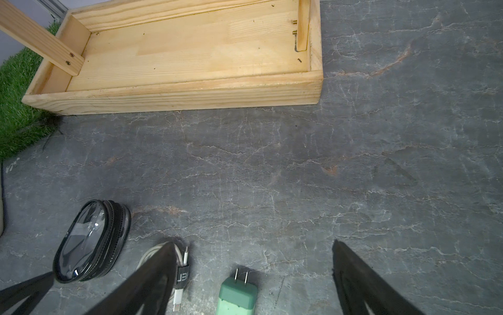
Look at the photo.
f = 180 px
[request] What's the approach-axis offset to the green charger from the fingertips?
[reply] 4.9 cm
[request] Could you work out how far sideways the hand must move to line up with the green charger?
[reply] 1.9 cm left
